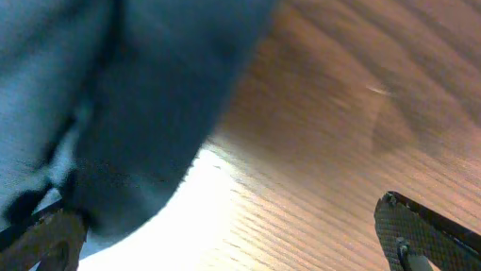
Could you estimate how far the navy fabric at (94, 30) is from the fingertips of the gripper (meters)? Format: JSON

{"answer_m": 0.074}

